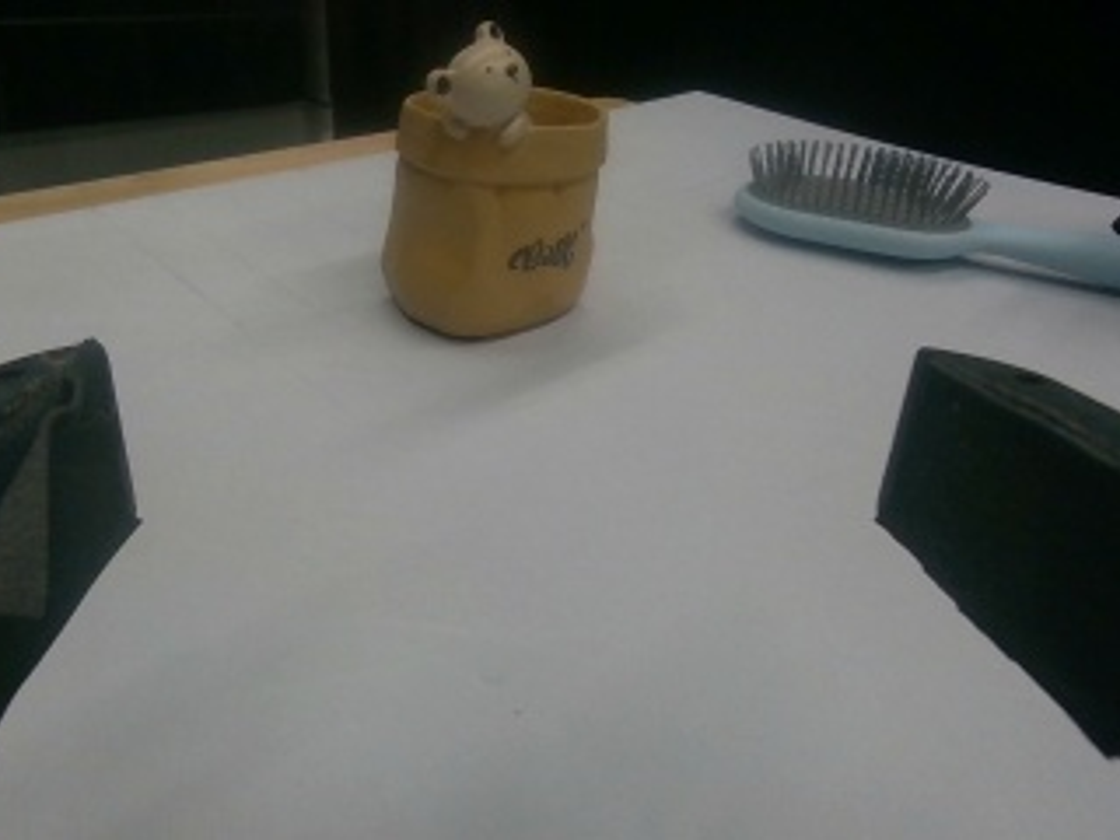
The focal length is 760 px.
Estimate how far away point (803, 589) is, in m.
0.197
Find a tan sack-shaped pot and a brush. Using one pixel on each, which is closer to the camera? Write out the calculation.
Tan sack-shaped pot: pixel (488, 253), depth: about 27.0 cm
Brush: pixel (873, 201), depth: about 38.8 cm
Comparison: 27.0 < 38.8
Closer: tan sack-shaped pot
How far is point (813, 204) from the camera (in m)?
0.390
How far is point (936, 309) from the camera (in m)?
0.341
